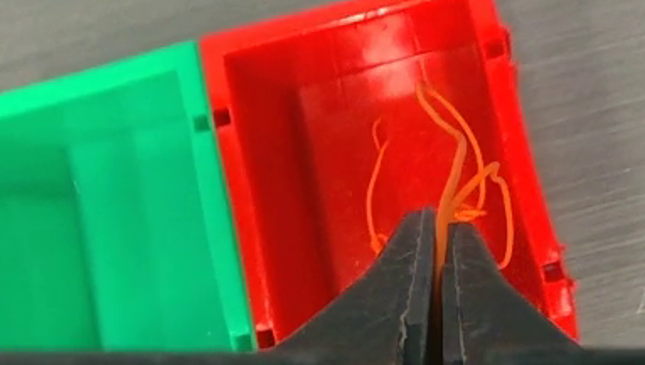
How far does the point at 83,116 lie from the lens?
35.0 cm

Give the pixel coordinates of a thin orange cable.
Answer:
(462, 158)

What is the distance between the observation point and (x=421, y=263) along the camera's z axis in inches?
4.51

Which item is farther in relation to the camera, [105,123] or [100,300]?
[100,300]

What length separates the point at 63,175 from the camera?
0.393 metres

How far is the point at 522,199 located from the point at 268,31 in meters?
0.122

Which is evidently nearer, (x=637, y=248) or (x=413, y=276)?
(x=413, y=276)

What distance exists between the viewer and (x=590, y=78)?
0.337 metres

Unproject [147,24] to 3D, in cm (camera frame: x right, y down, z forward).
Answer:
(-9.0, -8.4, 40.2)

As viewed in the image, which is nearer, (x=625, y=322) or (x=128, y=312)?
(x=625, y=322)

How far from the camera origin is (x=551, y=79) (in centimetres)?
34.2

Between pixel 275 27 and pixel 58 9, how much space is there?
0.565 ft

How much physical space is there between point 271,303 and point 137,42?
7.17 inches

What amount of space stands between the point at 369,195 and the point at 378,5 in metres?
0.105

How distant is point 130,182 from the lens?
39.4 centimetres

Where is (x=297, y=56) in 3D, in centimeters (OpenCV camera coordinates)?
(-1.0, -5.5, 32.0)

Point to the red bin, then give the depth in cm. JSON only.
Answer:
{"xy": [516, 133], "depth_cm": 27.0}

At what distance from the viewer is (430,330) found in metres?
0.100

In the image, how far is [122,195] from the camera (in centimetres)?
39.5
